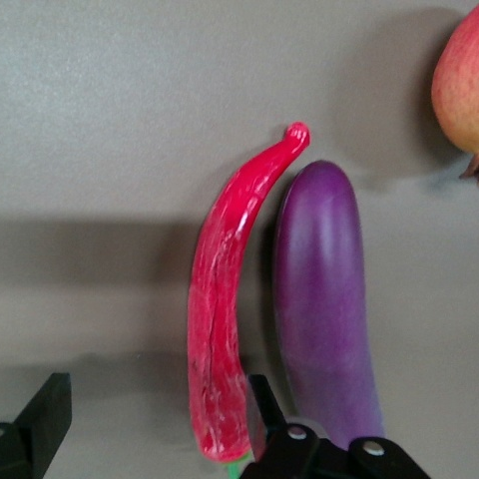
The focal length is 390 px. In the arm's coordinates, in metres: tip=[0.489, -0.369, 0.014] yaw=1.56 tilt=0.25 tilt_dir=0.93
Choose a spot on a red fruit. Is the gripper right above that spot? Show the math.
Red fruit: at (468, 85)
Spot straight below the gripper: (152, 367)
Offset right in the picture ~ 0.127 m
Offset up in the picture ~ 0.122 m
Picture right, in the arm's axes = (cos(yaw), sin(yaw)) = (cos(1.56), sin(1.56)) = (0.011, 1.000)
Picture up, in the arm's axes = (-sin(yaw), cos(yaw)) = (-1.000, 0.011)
Move = offset right * picture right + offset up * picture up = 0.127 * (0.011, 1.000) + 0.122 * (-1.000, 0.011) = (-0.121, 0.128) m
New position = tip + move = (0.489, -0.369) + (-0.121, 0.128) = (0.368, -0.241) m
Distance to move = sqrt((-0.121)**2 + 0.128**2) = 0.176 m
Lined up (within 0.02 m)? 0.176 >= 0.02, so no
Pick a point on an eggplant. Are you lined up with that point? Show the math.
Eggplant: at (323, 300)
Spot straight below the gripper: (152, 367)
Offset right in the picture ~ 0.069 m
Offset up in the picture ~ 0.038 m
Picture right, in the arm's axes = (cos(yaw), sin(yaw)) = (cos(1.56), sin(1.56)) = (0.011, 1.000)
Picture up, in the arm's axes = (-sin(yaw), cos(yaw)) = (-1.000, 0.011)
Move = offset right * picture right + offset up * picture up = 0.069 * (0.011, 1.000) + 0.038 * (-1.000, 0.011) = (-0.037, 0.069) m
New position = tip + move = (0.489, -0.369) + (-0.037, 0.069) = (0.452, -0.300) m
Distance to move = sqrt((-0.037)**2 + 0.069**2) = 0.078 m
Lined up (within 0.02 m)? 0.078 >= 0.02, so no
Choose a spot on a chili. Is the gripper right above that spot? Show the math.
Chili: at (227, 300)
Spot straight below the gripper: (152, 367)
Offset right in the picture ~ 0.031 m
Offset up in the picture ~ 0.036 m
Picture right, in the arm's axes = (cos(yaw), sin(yaw)) = (cos(1.56), sin(1.56)) = (0.011, 1.000)
Picture up, in the arm's axes = (-sin(yaw), cos(yaw)) = (-1.000, 0.011)
Move = offset right * picture right + offset up * picture up = 0.031 * (0.011, 1.000) + 0.036 * (-1.000, 0.011) = (-0.036, 0.031) m
New position = tip + move = (0.489, -0.369) + (-0.036, 0.031) = (0.453, -0.338) m
Distance to move = sqrt((-0.036)**2 + 0.031**2) = 0.048 m
Lined up (within 0.02 m)? 0.048 >= 0.02, so no
